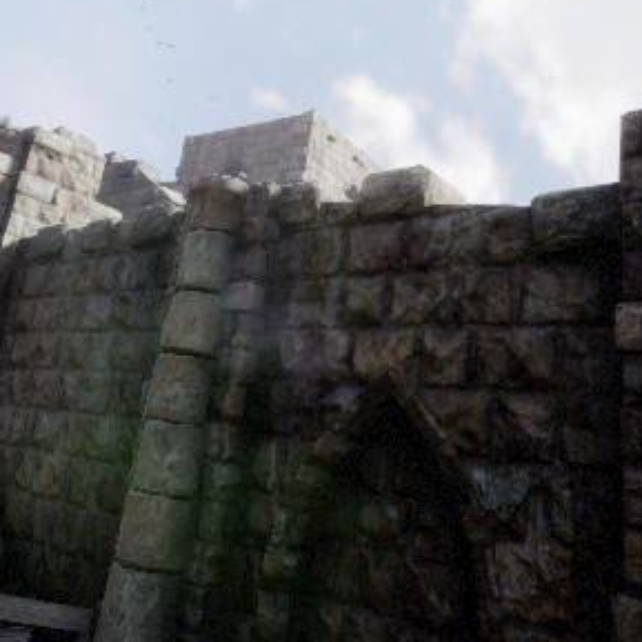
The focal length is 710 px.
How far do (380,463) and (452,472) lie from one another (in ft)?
2.69

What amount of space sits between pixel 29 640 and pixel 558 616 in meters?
4.55

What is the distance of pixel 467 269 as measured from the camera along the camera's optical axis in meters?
5.60

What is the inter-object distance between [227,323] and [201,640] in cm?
264

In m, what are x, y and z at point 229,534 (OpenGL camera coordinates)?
(-0.79, -1.79, -6.51)

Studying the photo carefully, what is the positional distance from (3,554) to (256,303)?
14.2 feet

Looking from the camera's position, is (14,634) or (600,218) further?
(14,634)

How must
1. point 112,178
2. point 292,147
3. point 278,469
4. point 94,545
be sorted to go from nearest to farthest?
point 278,469 < point 94,545 < point 112,178 < point 292,147

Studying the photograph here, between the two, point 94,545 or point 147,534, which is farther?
point 94,545

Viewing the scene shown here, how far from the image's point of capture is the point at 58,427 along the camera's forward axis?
28.2 feet

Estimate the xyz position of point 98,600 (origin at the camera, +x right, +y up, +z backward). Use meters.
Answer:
(-2.17, -2.66, -7.42)

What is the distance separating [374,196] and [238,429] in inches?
95.4

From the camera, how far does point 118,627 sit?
20.7ft

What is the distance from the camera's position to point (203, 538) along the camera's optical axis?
639cm

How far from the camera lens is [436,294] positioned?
5.73 meters

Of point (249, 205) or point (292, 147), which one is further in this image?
point (292, 147)

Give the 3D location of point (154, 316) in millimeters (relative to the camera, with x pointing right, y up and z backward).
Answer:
(-1851, 100, -7974)

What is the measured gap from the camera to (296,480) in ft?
20.3

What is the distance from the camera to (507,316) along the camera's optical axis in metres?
5.30

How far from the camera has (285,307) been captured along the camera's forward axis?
6745 mm

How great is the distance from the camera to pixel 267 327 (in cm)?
683

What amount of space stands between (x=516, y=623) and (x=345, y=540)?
1640mm

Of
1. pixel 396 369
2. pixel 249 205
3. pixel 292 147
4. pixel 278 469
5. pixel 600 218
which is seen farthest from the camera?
pixel 292 147
